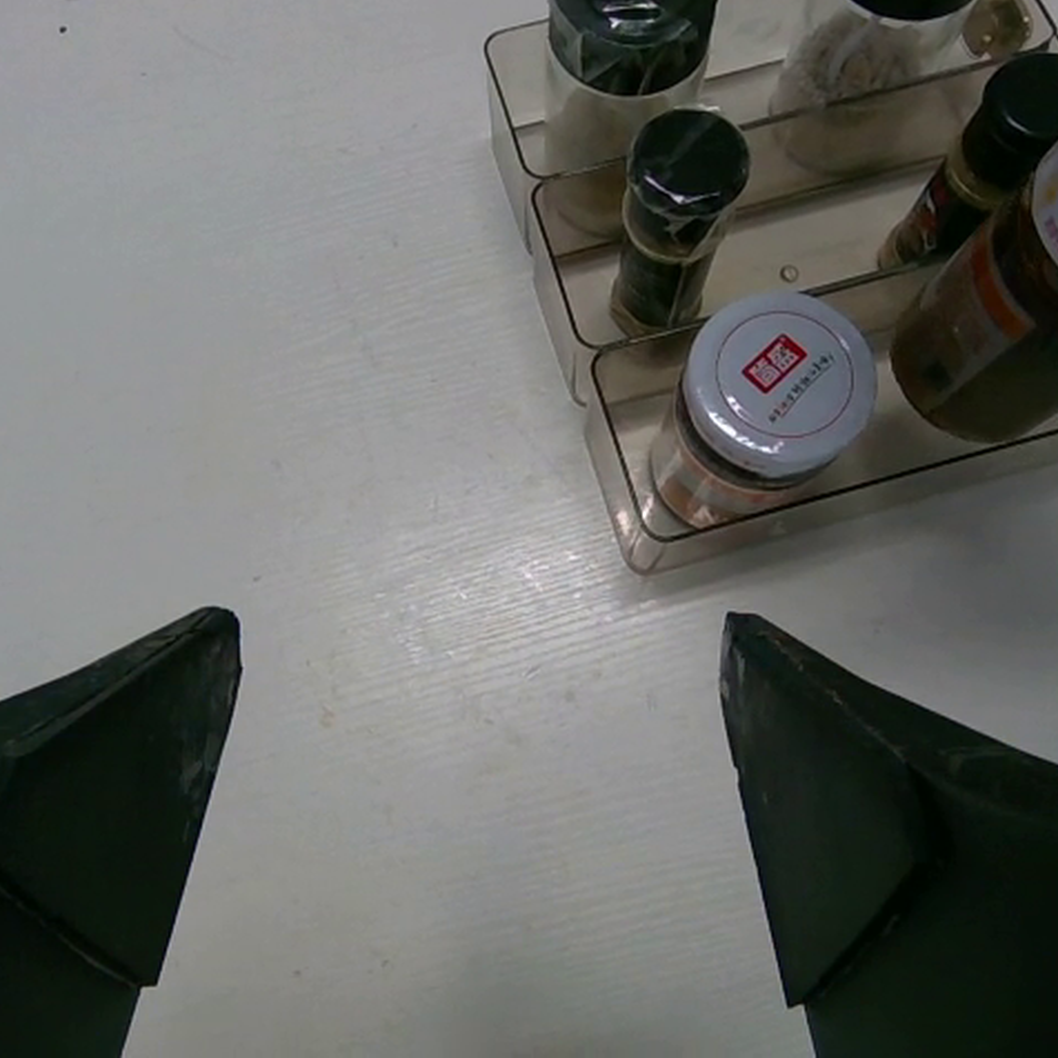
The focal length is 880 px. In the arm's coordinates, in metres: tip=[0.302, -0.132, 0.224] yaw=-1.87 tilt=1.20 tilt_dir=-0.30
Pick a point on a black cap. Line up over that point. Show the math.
Black cap: pixel (1039, 96)
Where the gripper would land: (498, 741)
Gap right in the image ≈ 0.187 m
Gap up in the image ≈ 0.205 m
Image right, in the arm's axes = (cos(yaw), sin(yaw)) = (cos(-1.87), sin(-1.87)) = (-0.295, -0.956)
Image up, in the arm's axes = (-sin(yaw), cos(yaw)) = (0.956, -0.295)
Move = gap right · image right + gap up · image up = 0.187 · (-0.295, -0.956) + 0.205 · (0.956, -0.295) = (0.141, -0.239) m
Goal = tip + move = (0.302, -0.132) + (0.141, -0.239) = (0.443, -0.371) m
Distance to move = √(0.141² + (-0.239)²) = 0.277 m
Already lined up (within 0.02 m)? 0.277 ≥ 0.02, so no
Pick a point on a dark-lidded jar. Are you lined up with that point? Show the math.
Dark-lidded jar: pixel (687, 167)
Where the gripper would land: (498, 741)
Gap right in the image ≈ 0.065 m
Gap up in the image ≈ 0.179 m
Image right, in the arm's axes = (cos(yaw), sin(yaw)) = (cos(-1.87), sin(-1.87)) = (-0.295, -0.956)
Image up, in the arm's axes = (-sin(yaw), cos(yaw)) = (0.956, -0.295)
Move = gap right · image right + gap up · image up = 0.065 · (-0.295, -0.956) + 0.179 · (0.956, -0.295) = (0.152, -0.115) m
Goal = tip + move = (0.302, -0.132) + (0.152, -0.115) = (0.454, -0.247) m
Distance to move = √(0.152² + (-0.115)²) = 0.191 m
Lined up (within 0.02 m)? 0.191 ≥ 0.02, so no
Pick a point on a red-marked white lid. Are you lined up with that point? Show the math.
Red-marked white lid: pixel (781, 378)
Where the gripper would land: (498, 741)
Gap right in the image ≈ 0.093 m
Gap up in the image ≈ 0.105 m
Image right, in the arm's axes = (cos(yaw), sin(yaw)) = (cos(-1.87), sin(-1.87)) = (-0.295, -0.956)
Image up, in the arm's axes = (-sin(yaw), cos(yaw)) = (0.956, -0.295)
Move = gap right · image right + gap up · image up = 0.093 · (-0.295, -0.956) + 0.105 · (0.956, -0.295) = (0.073, -0.120) m
Goal = tip + move = (0.302, -0.132) + (0.073, -0.120) = (0.375, -0.252) m
Distance to move = √(0.073² + (-0.120)²) = 0.140 m
Lined up (within 0.02 m)? 0.140 ≥ 0.02, so no
